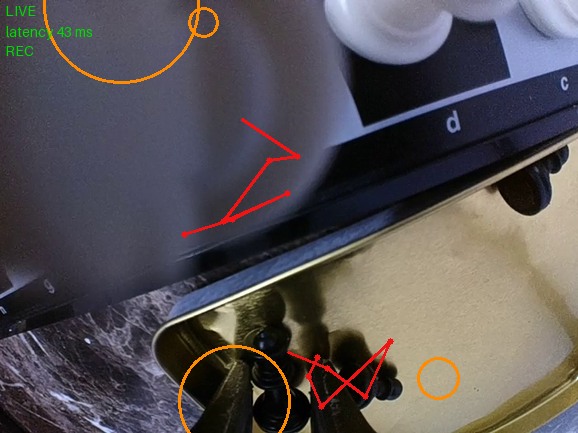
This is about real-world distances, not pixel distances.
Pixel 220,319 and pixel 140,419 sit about 8.7 cm from each other.
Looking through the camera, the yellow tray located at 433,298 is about 8.0 cm away.
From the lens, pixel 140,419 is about 11.3 cm away.
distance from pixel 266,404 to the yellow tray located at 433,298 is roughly 5.7 cm
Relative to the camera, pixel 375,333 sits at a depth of 8.5 cm.
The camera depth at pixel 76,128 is 4.6 cm.
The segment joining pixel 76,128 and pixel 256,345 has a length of 6.9 cm.
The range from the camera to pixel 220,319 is 8.2 cm.
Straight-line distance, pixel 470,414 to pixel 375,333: 9.3 cm.
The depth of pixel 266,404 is 7.8 cm.
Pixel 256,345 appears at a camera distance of 8.0 cm.
